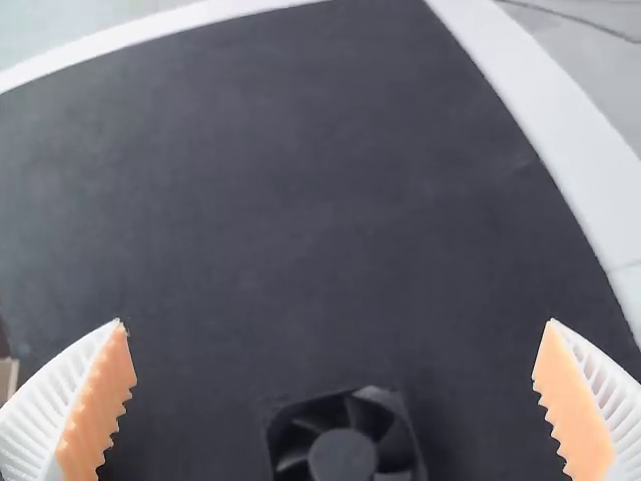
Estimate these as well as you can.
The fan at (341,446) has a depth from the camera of 0.32 m.
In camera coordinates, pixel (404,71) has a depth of 0.65 m.
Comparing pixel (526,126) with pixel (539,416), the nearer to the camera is pixel (539,416).
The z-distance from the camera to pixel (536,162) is 0.51 m.
